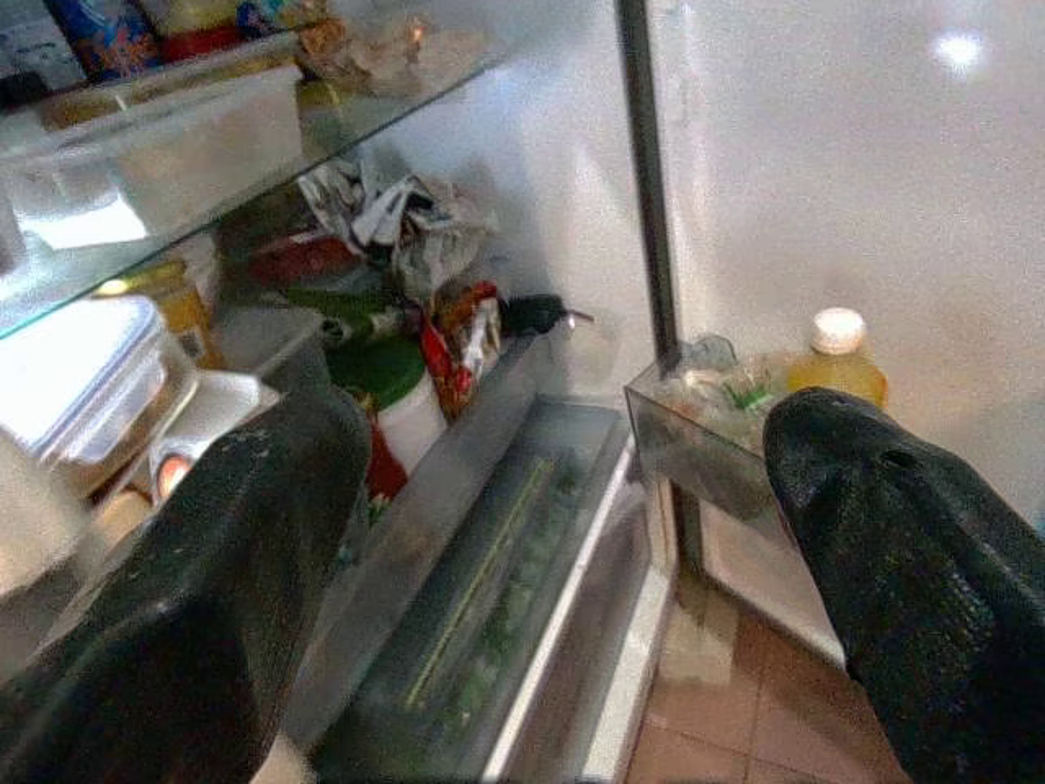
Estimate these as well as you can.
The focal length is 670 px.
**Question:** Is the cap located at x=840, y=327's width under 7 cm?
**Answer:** yes

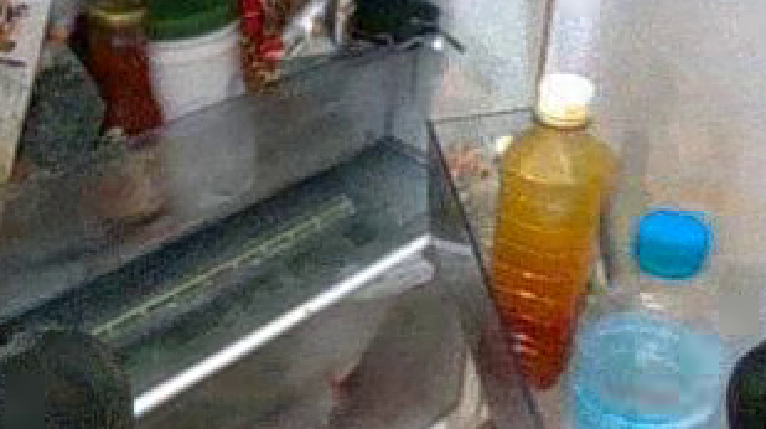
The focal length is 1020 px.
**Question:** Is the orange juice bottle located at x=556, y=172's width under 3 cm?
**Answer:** no

